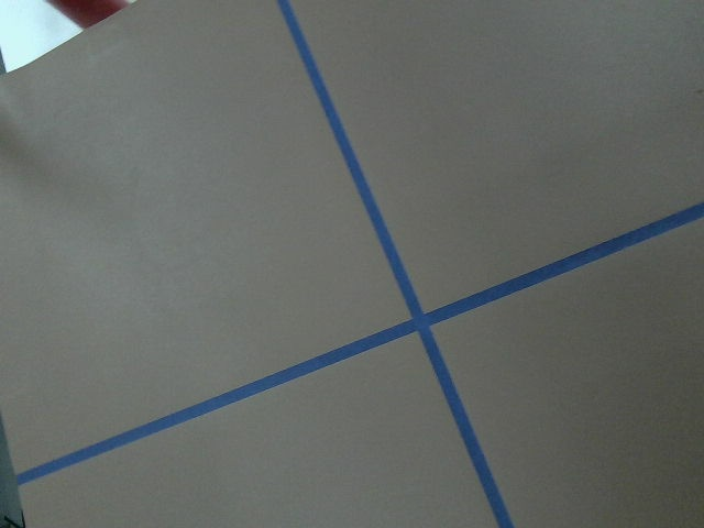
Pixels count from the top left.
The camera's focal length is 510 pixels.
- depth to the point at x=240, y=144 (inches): 18.1
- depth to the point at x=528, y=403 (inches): 14.7
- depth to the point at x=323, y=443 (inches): 15.8
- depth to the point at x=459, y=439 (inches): 15.0
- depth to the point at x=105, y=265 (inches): 18.6
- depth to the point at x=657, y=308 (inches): 14.3
